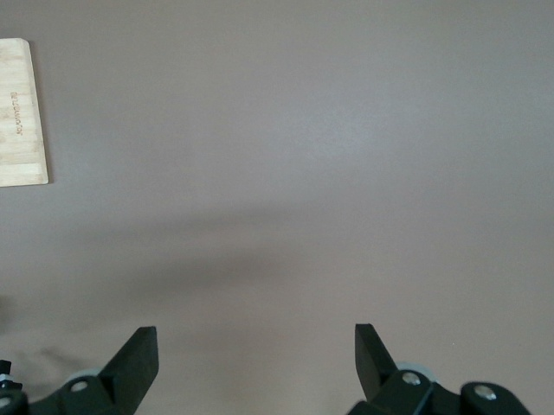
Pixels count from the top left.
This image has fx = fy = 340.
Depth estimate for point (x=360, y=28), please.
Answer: Approx. 54.2 cm
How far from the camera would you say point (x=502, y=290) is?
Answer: Approx. 59.0 cm
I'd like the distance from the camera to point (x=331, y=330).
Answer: Approx. 60.7 cm
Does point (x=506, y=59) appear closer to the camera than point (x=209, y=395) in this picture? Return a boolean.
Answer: True
